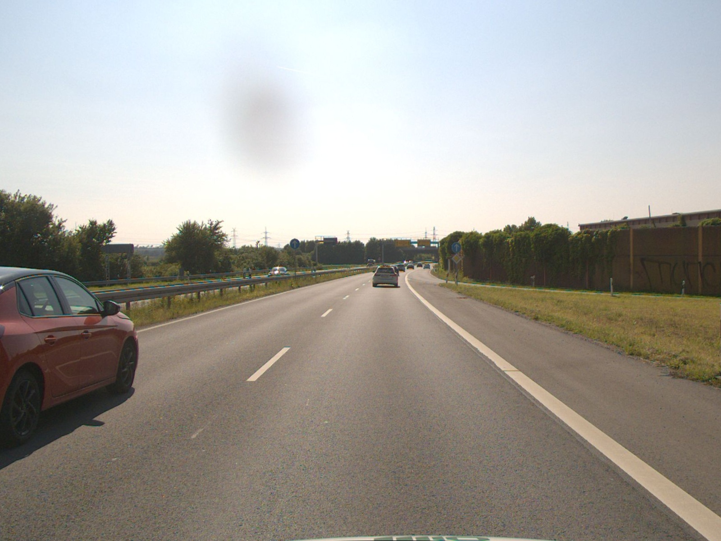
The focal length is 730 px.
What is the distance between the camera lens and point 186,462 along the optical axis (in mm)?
5629

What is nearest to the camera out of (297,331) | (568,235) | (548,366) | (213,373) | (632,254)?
(213,373)

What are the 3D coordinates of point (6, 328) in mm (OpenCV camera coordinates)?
(-2874, 447, 6043)

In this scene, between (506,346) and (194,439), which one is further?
(506,346)

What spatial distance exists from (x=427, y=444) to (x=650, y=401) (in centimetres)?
338

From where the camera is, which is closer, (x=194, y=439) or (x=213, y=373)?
(x=194, y=439)

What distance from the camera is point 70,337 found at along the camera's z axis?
7.06 metres

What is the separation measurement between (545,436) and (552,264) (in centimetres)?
5798

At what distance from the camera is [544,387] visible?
9.19m

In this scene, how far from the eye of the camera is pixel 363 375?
401 inches

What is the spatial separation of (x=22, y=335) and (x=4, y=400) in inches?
22.3

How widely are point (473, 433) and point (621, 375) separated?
14.6ft

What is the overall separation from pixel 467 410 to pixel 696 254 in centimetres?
4709

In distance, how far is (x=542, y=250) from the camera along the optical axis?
2473 inches

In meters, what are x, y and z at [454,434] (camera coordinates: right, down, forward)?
(0.87, 1.44, 6.68)

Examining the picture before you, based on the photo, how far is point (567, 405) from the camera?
26.4 feet

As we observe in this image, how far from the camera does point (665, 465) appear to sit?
5.61 meters

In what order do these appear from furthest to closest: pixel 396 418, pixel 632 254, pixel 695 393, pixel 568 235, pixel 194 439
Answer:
pixel 568 235 → pixel 632 254 → pixel 695 393 → pixel 396 418 → pixel 194 439

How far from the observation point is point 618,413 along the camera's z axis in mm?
7635

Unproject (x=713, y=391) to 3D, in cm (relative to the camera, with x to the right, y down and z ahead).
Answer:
(439, 144, 888)

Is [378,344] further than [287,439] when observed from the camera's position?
Yes

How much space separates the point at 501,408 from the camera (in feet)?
25.7

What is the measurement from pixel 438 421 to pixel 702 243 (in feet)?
156
